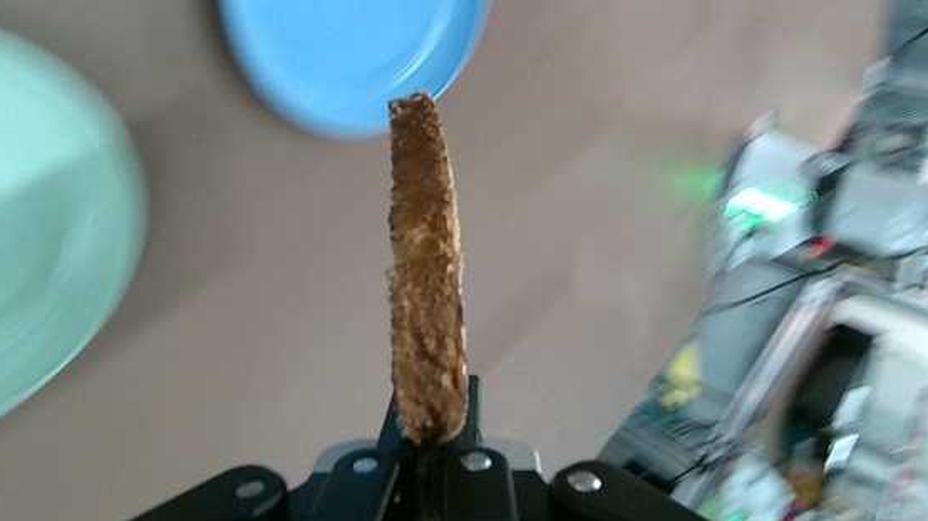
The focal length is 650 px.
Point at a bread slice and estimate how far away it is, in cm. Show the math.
Position in the image: (424, 218)
Edge pixels: (416, 94), (433, 442)
Span in the image = sqrt((433 - 416)^2 + (442 - 94)^2) = 348 px
Physical span ≈ 8.0 cm
Depth = focal length * physical span / span in the image = 650 * 8.0 / 348 = 14.9 cm
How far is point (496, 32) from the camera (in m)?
0.541
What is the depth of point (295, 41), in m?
0.403
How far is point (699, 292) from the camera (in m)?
1.073
